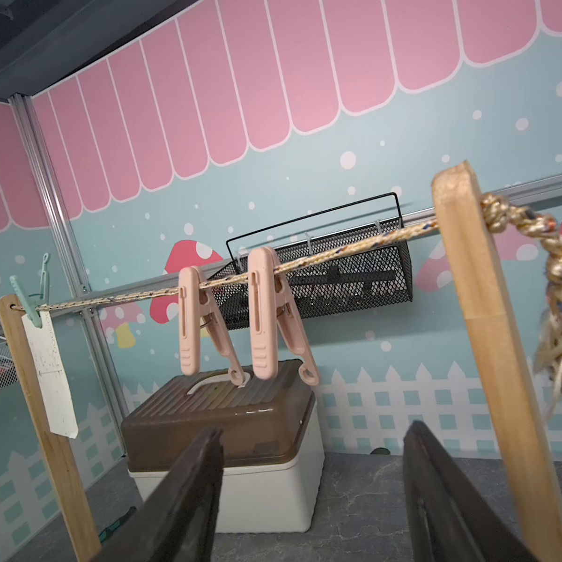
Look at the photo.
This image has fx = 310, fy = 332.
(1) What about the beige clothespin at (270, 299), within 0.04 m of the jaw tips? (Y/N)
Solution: N
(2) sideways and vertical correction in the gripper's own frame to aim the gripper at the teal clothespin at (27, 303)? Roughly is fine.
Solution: Left by 0.31 m and down by 0.10 m
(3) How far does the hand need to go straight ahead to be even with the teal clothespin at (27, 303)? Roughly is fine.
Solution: ~0.23 m
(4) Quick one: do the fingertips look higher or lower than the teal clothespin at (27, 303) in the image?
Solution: Lower
